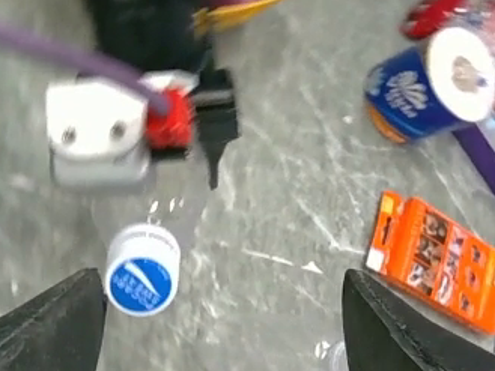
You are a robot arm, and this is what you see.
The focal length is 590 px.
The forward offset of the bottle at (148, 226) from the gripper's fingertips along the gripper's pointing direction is 7.4 centimetres.
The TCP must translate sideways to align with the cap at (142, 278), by 3.5 centimetres left.
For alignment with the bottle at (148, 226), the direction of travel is left.
